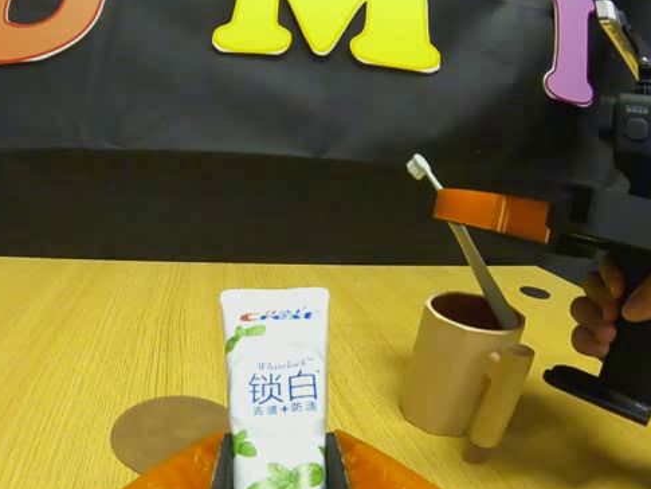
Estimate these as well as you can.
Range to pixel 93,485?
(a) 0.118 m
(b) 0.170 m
b
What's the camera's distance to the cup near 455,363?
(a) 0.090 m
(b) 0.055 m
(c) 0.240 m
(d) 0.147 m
c
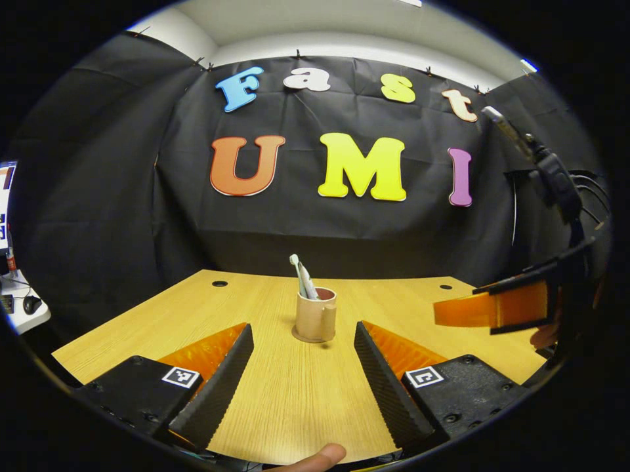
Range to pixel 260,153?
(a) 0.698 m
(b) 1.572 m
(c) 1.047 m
a
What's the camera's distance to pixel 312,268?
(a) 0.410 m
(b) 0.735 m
b
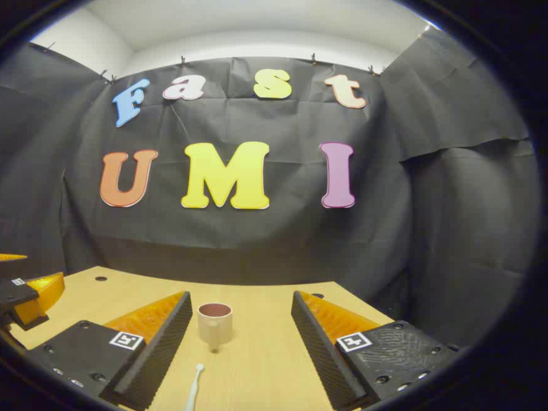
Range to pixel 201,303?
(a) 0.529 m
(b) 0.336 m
a
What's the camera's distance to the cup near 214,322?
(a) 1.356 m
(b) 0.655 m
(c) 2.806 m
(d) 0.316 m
d
